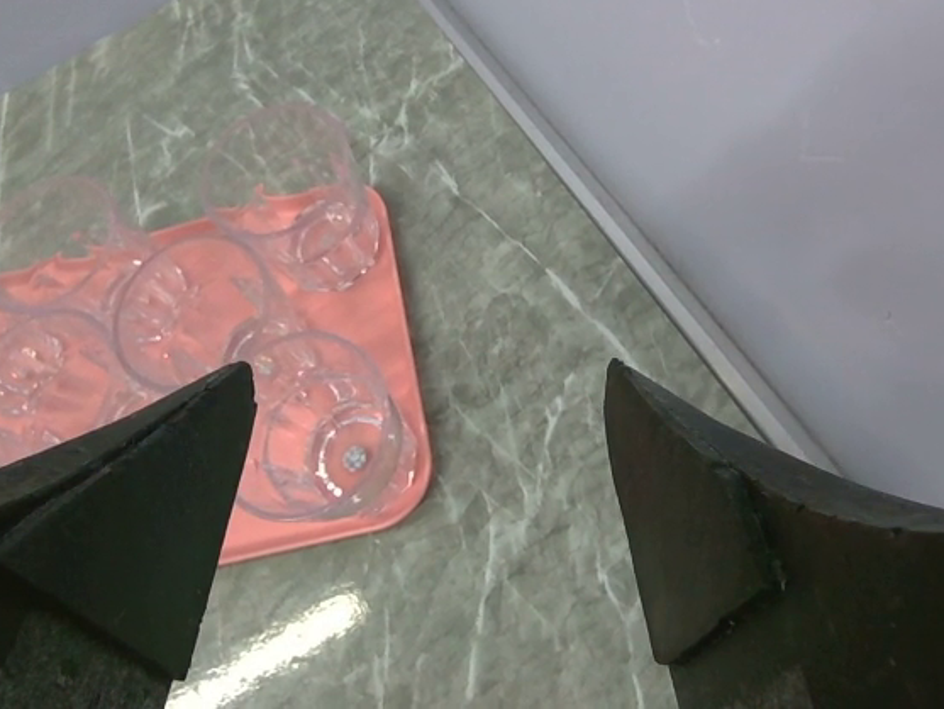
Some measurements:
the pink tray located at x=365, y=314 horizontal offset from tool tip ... left 0.05 meters
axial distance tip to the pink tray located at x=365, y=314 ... 0.17 meters
